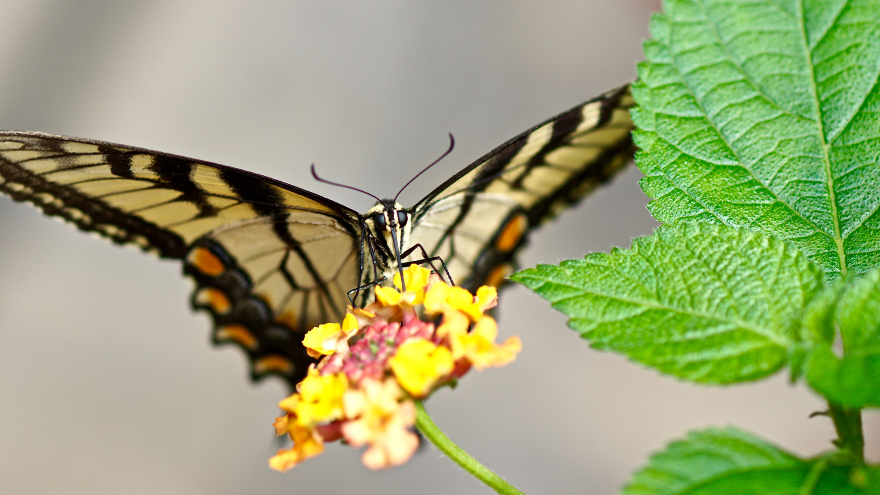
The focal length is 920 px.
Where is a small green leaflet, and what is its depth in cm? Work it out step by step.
Location: (688, 300)
Edges: (511, 276), (804, 306)
Apparent span = √((804 - 511)² + (306 - 276)²) = 295 px
True span ≈ 3.8 cm
Depth = focal length × true span / apparent span = 920 × 3.8 / 295 = 11.9 cm
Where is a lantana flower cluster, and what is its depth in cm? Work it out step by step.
Location: (389, 367)
Edges: (269, 461), (493, 288)
Apparent span = √((493 - 269)² + (461 - 288)²) = 283 px
True span ≈ 3.7 cm
Depth = focal length × true span / apparent span = 920 × 3.7 / 283 = 12.0 cm
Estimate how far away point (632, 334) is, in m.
0.116
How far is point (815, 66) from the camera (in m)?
0.126
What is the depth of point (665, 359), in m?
0.112
